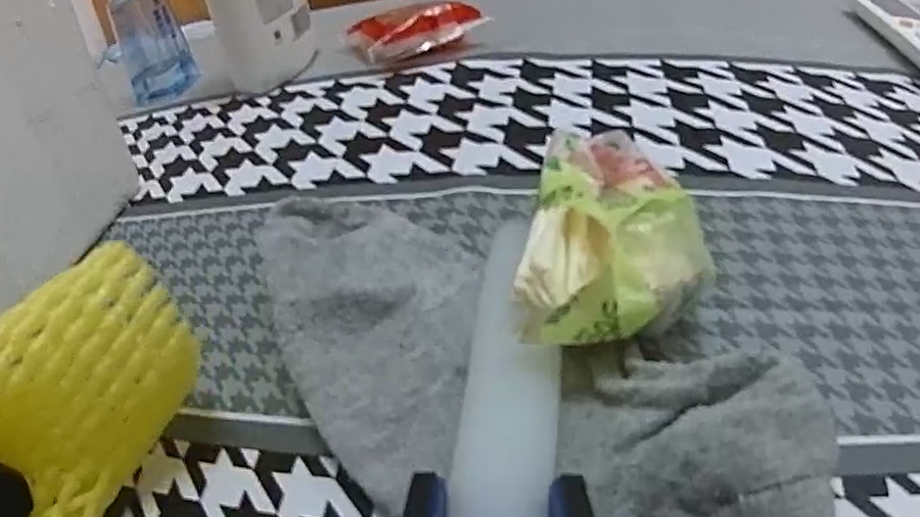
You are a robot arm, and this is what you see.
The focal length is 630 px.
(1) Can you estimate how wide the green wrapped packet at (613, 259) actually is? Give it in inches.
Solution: 1.7in
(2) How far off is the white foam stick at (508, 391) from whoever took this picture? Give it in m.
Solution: 0.141m
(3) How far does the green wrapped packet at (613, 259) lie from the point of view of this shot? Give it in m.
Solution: 0.143m
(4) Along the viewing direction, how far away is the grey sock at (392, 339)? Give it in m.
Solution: 0.166m
